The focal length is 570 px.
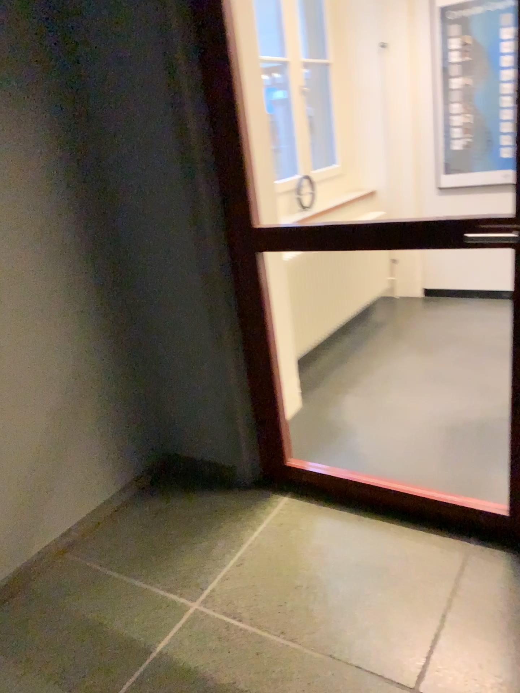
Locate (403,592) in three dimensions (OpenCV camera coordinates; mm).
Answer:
(448, 786, 1778)

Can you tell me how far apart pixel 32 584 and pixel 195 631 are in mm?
672

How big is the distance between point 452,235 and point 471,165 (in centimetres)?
277

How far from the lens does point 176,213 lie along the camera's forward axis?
214cm

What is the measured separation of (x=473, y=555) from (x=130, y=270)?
5.45 feet

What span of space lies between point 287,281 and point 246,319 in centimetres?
121

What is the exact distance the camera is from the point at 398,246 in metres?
1.72

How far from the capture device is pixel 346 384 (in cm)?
325

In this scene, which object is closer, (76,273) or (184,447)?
(76,273)

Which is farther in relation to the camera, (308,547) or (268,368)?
(268,368)

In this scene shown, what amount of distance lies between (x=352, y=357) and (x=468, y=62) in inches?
84.6

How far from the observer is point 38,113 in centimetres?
205

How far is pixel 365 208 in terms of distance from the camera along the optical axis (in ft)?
14.4

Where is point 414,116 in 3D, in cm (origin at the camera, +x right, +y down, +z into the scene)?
(112, -161, 415)

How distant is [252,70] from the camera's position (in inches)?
106

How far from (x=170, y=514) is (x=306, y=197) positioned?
2607 millimetres

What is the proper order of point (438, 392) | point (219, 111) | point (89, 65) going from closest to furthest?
point (219, 111) < point (89, 65) < point (438, 392)

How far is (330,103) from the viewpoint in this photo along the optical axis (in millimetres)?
4406

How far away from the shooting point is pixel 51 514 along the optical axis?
2203 millimetres

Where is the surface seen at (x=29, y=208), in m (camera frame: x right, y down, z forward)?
(-0.81, -0.46, 2.03)

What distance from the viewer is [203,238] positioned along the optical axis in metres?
2.12

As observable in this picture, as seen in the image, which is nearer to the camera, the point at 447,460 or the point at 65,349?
the point at 65,349

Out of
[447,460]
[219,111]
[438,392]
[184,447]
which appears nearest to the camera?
[219,111]
